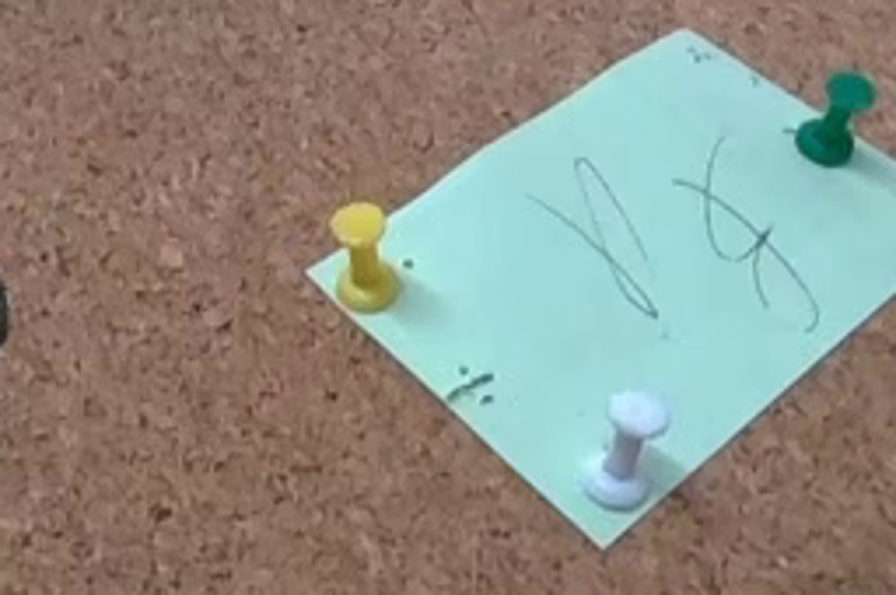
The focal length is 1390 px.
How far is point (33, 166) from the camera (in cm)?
18.3
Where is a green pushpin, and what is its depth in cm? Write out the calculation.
Pixel: (841, 113)
Edges: (816, 163), (852, 72)
Apparent size = sqrt((852 - 816)^2 + (163 - 72)^2) = 98 px
Real size: about 1.4 cm
Depth = focal length * real size / apparent size = 1390 * 1.4 / 98 = 19.9 cm
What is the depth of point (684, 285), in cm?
17.2
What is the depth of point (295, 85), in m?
0.20
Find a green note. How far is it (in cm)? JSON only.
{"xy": [649, 285], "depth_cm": 17.1}
